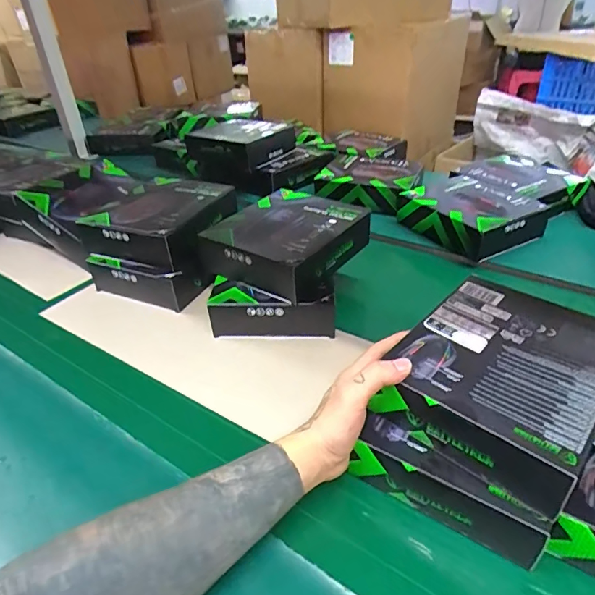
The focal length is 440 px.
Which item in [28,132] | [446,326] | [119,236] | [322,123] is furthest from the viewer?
[322,123]

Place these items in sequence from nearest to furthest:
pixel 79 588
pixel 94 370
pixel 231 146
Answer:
pixel 79 588 < pixel 94 370 < pixel 231 146

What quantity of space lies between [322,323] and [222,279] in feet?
0.474

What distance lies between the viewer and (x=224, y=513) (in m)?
0.319

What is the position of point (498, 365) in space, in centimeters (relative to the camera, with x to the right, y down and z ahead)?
(16.5, 5.6, 36.6)

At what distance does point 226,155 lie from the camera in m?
0.910

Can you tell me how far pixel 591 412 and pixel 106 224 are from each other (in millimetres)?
566

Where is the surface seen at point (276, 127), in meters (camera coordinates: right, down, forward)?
(-0.044, -0.354, 0.923)

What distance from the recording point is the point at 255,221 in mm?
605

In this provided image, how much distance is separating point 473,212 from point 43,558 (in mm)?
656

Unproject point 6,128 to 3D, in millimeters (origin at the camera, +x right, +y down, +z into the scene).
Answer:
(-838, -486, 1280)

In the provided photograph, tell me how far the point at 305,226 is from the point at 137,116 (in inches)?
36.50

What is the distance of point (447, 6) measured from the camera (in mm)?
1584

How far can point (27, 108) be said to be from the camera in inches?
52.90

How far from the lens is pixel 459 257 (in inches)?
26.27

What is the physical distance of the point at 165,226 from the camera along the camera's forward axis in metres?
0.590

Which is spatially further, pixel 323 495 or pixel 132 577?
pixel 323 495

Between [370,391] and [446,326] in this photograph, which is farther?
[446,326]

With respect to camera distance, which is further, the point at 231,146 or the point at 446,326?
the point at 231,146

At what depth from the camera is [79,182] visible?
764 mm

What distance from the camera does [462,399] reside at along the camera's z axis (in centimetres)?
34.1

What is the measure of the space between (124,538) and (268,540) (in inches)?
4.50

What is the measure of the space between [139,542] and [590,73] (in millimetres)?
1566
